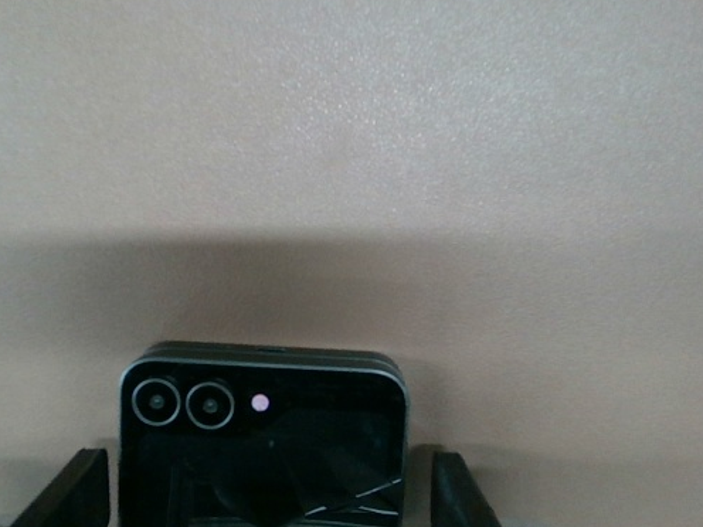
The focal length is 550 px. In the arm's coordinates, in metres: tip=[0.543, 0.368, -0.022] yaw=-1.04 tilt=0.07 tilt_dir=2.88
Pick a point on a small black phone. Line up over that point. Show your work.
Small black phone: at (264, 469)
Where the gripper would land: (271, 464)
Offset right in the image ≈ 0.001 m
Offset up in the image ≈ 0.014 m
Image right, in the arm's axes = (cos(yaw), sin(yaw)) = (cos(-1.04), sin(-1.04)) = (0.506, -0.862)
Image up, in the arm's axes = (-sin(yaw), cos(yaw)) = (0.862, 0.506)
Move = offset right × image right + offset up × image up = 0.001 × (0.506, -0.862) + 0.014 × (0.862, 0.506) = (0.013, 0.006) m
Target = tip + move = (0.543, 0.368) + (0.013, 0.006) = (0.556, 0.374) m
Distance to move = √(0.013² + 0.006²) = 0.014 m
Lined up before moving (within 0.02 m)? 0.014 < 0.02, so yes
